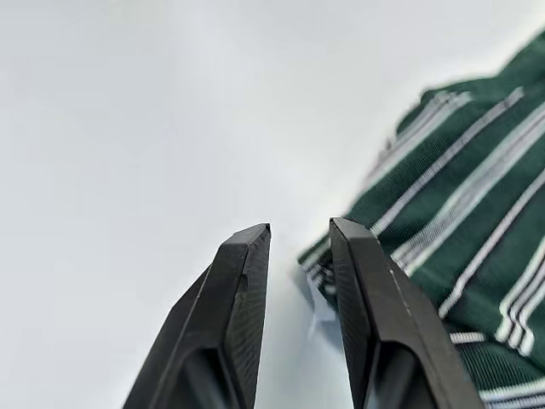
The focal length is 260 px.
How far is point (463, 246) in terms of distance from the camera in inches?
4.77

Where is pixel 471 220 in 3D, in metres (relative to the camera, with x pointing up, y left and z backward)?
(-0.001, -0.093, -0.126)

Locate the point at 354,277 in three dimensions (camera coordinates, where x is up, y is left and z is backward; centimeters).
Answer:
(-1.4, -1.8, -6.3)

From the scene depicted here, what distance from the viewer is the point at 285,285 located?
12.5cm

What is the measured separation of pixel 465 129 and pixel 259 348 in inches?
6.17

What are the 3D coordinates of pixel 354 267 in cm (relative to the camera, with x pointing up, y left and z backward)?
(-1.2, -1.9, -6.5)

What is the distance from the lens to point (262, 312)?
79 mm

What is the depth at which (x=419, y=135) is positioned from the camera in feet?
0.488

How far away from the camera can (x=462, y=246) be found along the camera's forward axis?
12.1cm

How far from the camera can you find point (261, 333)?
77mm

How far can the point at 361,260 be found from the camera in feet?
0.217

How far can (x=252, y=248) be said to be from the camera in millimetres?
73

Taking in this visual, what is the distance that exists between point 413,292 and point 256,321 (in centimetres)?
4.1

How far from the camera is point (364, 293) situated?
5.8 centimetres
